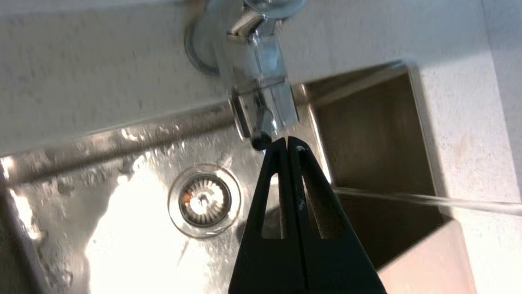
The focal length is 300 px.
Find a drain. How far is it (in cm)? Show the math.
Location: (204, 200)
Edges: (204, 164), (204, 237)
Apparent size = 237 - 164 = 73 px
Physical size ≈ 11.8 cm
Distance = focal length * physical size / apparent size = 300 * 11.8 / 73 = 48.5 cm
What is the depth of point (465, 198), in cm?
39.1
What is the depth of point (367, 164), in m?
0.475
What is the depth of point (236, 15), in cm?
17.3
